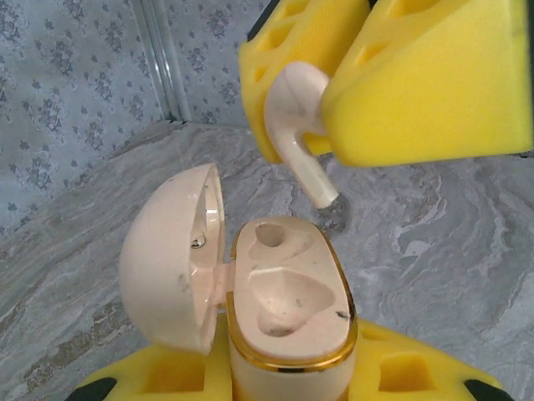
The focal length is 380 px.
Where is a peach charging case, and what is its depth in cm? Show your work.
Pixel: (281, 289)
Opposite edges: (145, 205), (347, 386)
Apparent size = √((347 - 145)² + (386 - 205)²) = 271 px
Physical size ≈ 4.6 cm
Depth = focal length × physical size / apparent size = 380 × 4.6 / 271 = 6.5 cm
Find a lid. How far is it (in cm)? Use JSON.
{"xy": [174, 243], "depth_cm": 6.2}
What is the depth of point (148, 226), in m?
0.065
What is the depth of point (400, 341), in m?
0.074
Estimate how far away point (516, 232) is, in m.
0.431
